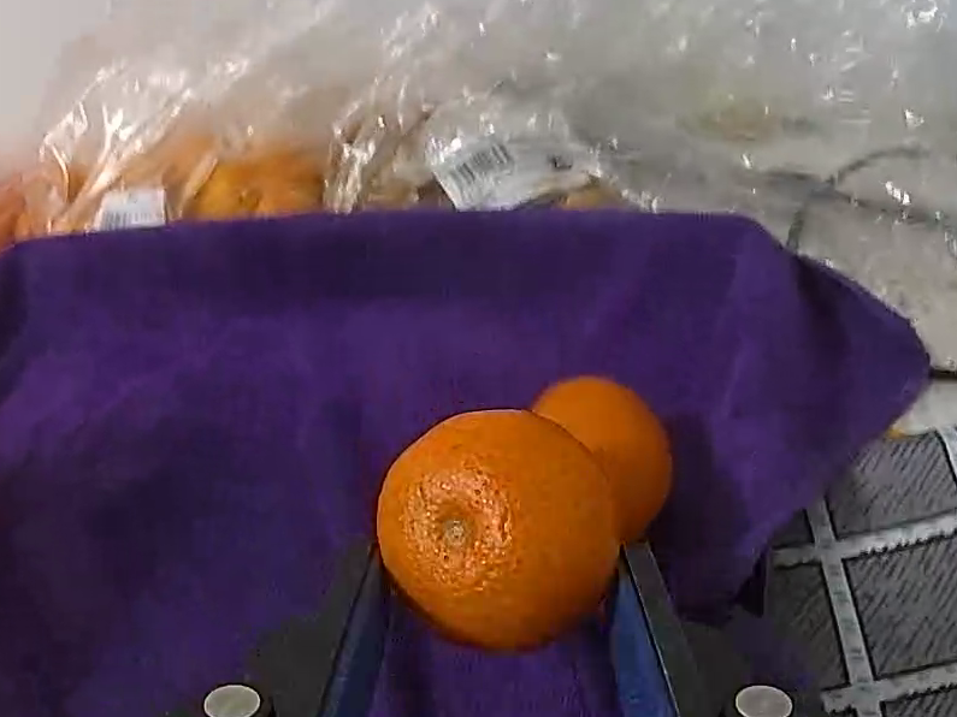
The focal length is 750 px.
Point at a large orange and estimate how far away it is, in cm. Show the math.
Pixel: (492, 514)
Opposite edges: (412, 602), (590, 456)
Size in pixels = √((590 - 412)² + (602 - 456)²) = 230 px
True size ≈ 3.3 cm
Depth = focal length × true size / size in pixels = 750 × 3.3 / 230 = 10.8 cm
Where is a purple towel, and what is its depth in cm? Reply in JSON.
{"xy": [178, 416], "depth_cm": 23.7}
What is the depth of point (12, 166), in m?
0.37
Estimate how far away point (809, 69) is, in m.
0.27
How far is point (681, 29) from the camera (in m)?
0.27
